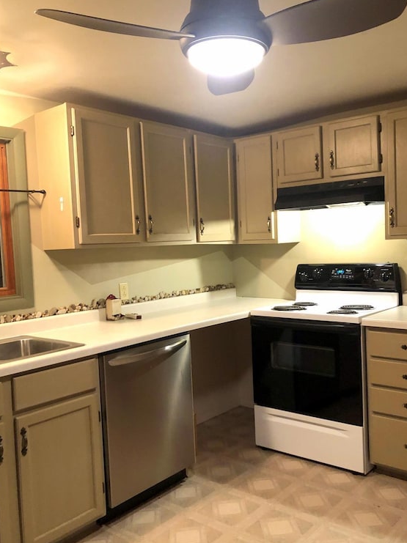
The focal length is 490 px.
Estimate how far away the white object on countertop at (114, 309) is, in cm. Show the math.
Edge pixels: (113, 298), (113, 320)
Physical span ≈ 13.7 cm
Span in pixels = 320 − 298 = 22 px
Distance from the camera = focal length × physical span / span in pixels = 490 × 13.7 / 22 = 305.1 cm
